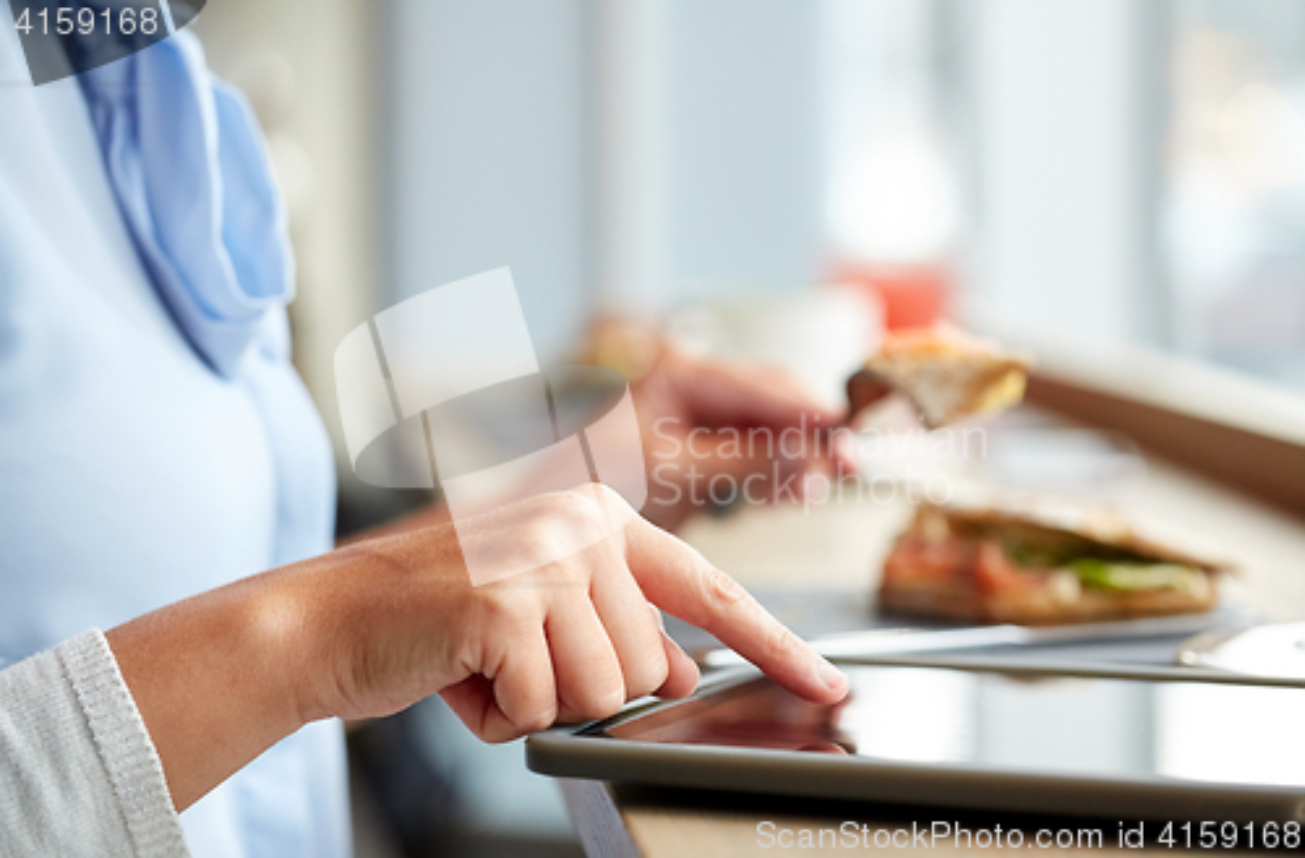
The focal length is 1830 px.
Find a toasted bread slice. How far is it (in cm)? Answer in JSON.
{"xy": [1040, 567], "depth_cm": 67.3}
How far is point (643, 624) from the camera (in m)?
0.432
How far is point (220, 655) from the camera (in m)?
0.426
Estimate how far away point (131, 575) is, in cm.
49.4
